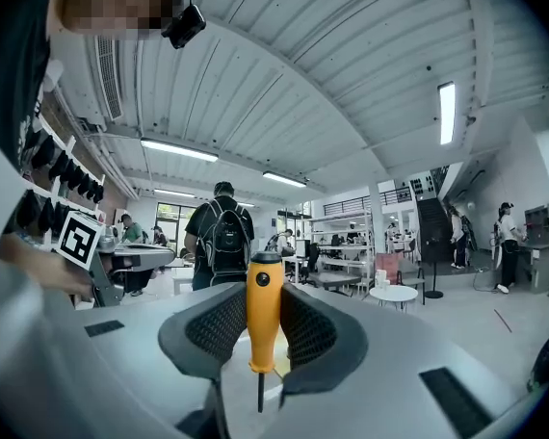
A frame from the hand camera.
Looking at this photo, what's the depth of the spot at [289, 271]? A rough figure will do. Say it as you would aloud.
Four hundred sixty-seven centimetres.
Looking at this photo, what's the depth of the spot at [248, 148]? A rough figure will do. Say it as you would aloud.
Two hundred sixty-seven centimetres.
Looking at this photo, what's the depth of the spot at [214, 80]? A rough figure will do. Say it as you would aloud.
One hundred twenty-two centimetres.
Looking at this photo, what's the depth of the spot at [250, 109]? A rough figure will do. Say it as you would aloud.
One hundred sixty-nine centimetres.
Looking at this photo, what's the depth of the spot at [202, 127]? A rough figure will do. Say it as you would aloud.
One hundred ninety-nine centimetres.
Looking at this photo, what's the depth of the spot at [260, 129]? A rough figure will do. Say it as you would aloud.
Two hundred fifteen centimetres.
I want to know how far the spot at [312, 88] is from the camera. A rough figure will do. Say it as you would aloud.
One hundred twenty centimetres.
